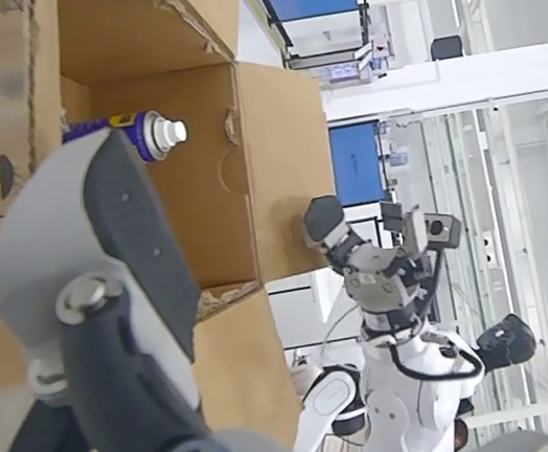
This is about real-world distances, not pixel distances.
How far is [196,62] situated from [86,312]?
0.446m

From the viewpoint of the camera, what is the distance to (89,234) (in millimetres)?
95

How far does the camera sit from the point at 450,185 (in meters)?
6.751

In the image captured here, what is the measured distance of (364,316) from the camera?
53.1 cm

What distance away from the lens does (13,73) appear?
0.726 feet

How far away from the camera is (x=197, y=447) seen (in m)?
0.069

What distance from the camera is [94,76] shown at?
522 mm

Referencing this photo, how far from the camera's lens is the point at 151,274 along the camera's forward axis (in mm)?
105

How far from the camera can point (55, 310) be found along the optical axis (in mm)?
97

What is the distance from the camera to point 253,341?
43.5 cm

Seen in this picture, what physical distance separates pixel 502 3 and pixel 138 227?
708.8 centimetres

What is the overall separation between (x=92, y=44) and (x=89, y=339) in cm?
41.8

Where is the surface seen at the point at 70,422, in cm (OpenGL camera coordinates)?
(-3.3, -3.2, -9.5)

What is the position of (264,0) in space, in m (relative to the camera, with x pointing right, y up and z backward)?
(-0.119, 2.056, -4.438)

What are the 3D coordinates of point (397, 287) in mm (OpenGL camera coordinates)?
(123, -62, -499)

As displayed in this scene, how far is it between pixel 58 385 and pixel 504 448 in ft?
0.231
